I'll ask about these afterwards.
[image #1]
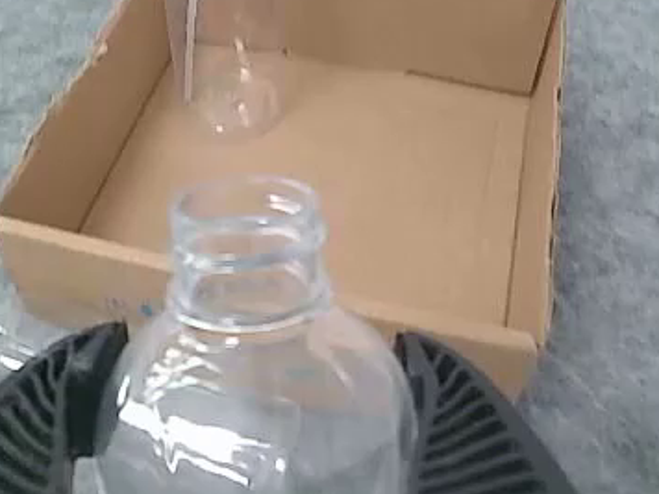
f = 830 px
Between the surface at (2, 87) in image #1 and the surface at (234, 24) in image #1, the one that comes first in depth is the surface at (234, 24) in image #1.
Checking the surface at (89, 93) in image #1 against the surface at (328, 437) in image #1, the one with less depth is the surface at (328, 437) in image #1.
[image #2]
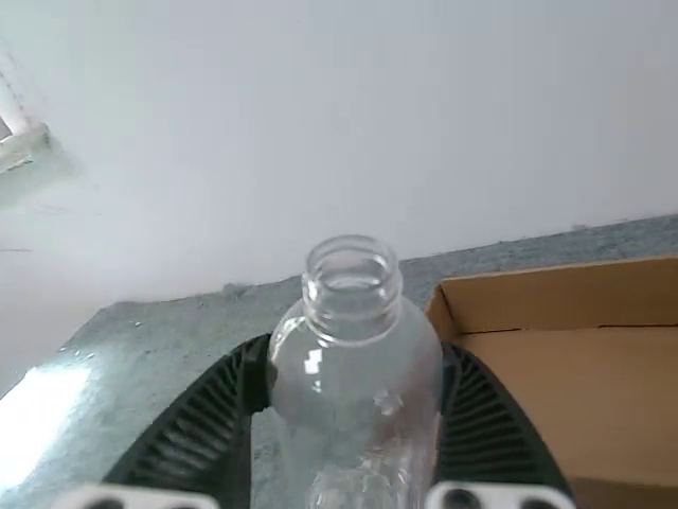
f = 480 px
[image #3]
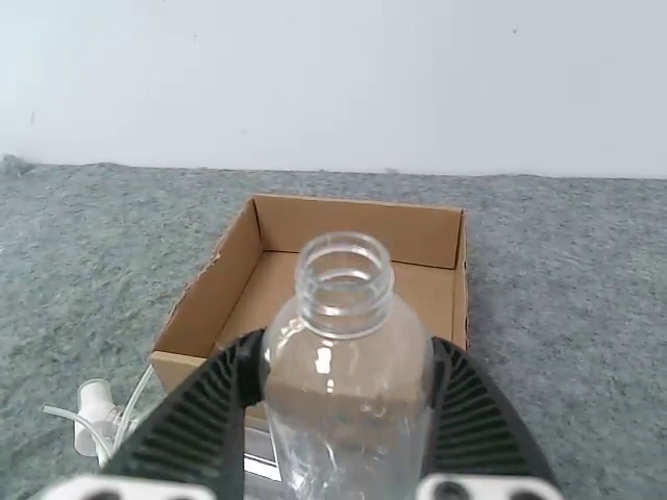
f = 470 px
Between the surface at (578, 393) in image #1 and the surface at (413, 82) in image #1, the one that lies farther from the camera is the surface at (413, 82) in image #1.
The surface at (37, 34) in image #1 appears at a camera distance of 14.4 inches.
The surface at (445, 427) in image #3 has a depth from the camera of 3.6 inches.
